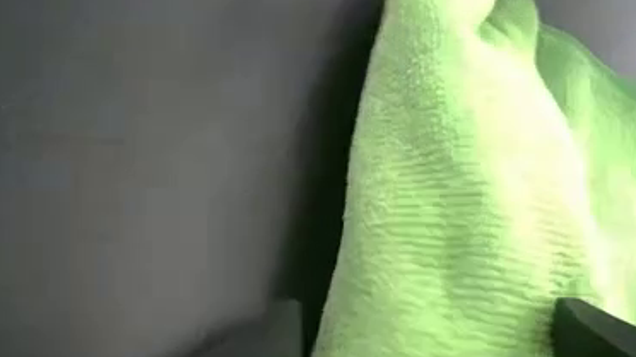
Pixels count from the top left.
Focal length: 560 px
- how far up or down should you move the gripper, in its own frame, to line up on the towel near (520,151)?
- Up by 2.8 centimetres
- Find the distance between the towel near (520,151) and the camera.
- 12.0 centimetres
